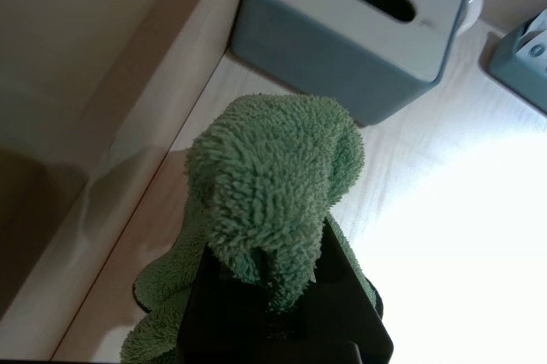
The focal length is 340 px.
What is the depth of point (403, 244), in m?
0.323
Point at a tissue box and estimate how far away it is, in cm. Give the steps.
Location: (353, 50)
Endpoints: (243, 61), (445, 61)
Apparent size = 445 - 243 = 202 px
Real size ≈ 16.4 cm
Distance = focal length × real size / apparent size = 340 × 16.4 / 202 = 27.6 cm
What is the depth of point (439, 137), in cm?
35.9
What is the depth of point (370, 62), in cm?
25.6
